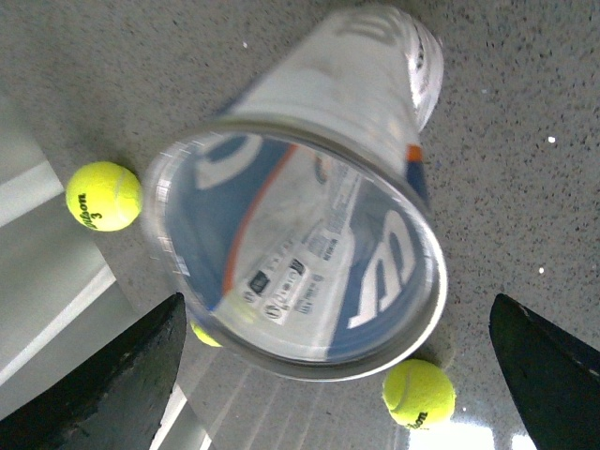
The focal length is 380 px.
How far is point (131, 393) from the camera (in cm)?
7.4
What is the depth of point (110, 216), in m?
0.359
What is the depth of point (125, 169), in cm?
37.3
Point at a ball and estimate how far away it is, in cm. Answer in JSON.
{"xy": [103, 192], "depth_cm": 34.9}
